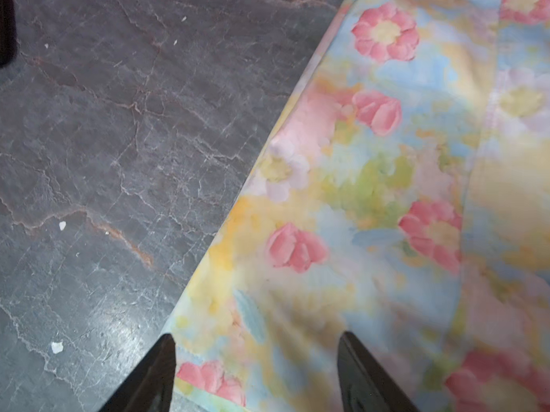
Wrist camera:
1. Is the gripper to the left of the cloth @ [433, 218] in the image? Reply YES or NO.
YES
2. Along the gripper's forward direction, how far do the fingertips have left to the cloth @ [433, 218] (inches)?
2.9
